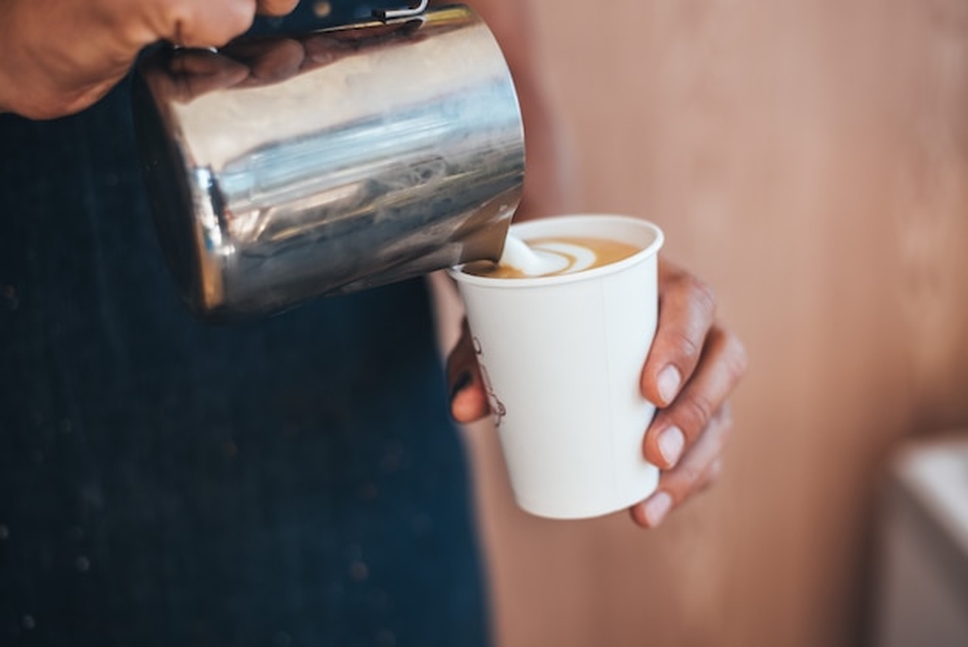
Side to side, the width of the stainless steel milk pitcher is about 8.4 centimeters.
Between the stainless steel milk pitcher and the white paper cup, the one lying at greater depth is the white paper cup.
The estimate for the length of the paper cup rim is 7.8 centimeters.
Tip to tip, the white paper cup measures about 11.3 centimeters.
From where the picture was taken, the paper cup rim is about 53.1 centimeters away.
